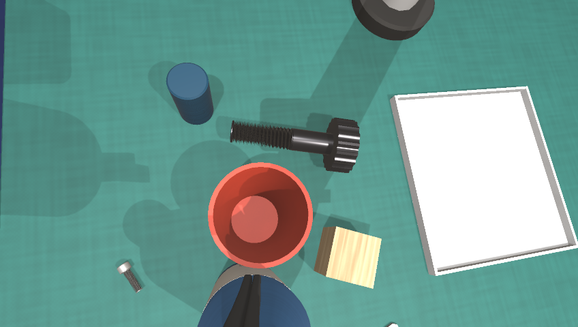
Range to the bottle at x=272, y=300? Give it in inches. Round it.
6 inches.
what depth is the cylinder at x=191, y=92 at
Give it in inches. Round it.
9 inches.
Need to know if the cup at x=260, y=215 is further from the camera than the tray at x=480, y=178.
No.
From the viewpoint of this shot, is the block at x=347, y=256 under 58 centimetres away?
Yes.
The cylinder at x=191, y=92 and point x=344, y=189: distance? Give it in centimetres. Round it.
16 centimetres.
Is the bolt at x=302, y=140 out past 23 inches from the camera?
No.
